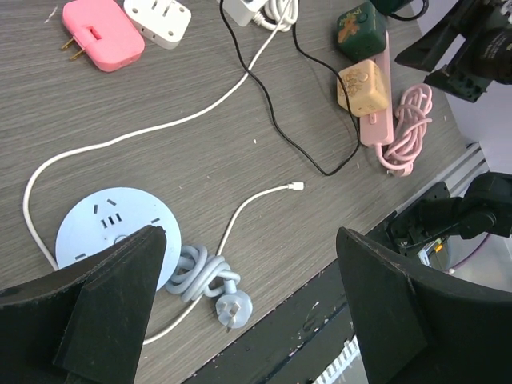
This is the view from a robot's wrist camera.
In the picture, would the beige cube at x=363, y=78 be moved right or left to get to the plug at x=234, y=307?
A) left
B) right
A
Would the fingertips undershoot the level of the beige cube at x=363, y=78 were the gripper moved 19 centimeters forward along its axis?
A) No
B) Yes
B
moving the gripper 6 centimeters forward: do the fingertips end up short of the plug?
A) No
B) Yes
A
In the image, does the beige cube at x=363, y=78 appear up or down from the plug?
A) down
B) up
B
